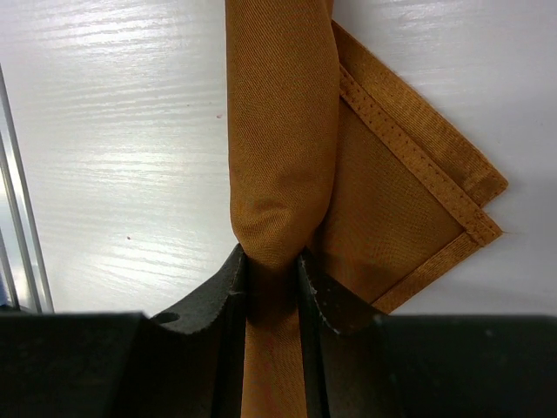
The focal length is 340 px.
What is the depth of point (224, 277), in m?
0.113
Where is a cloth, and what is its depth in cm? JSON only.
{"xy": [349, 170], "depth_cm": 12.9}
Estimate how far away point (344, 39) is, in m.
0.120
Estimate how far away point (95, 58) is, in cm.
17.6
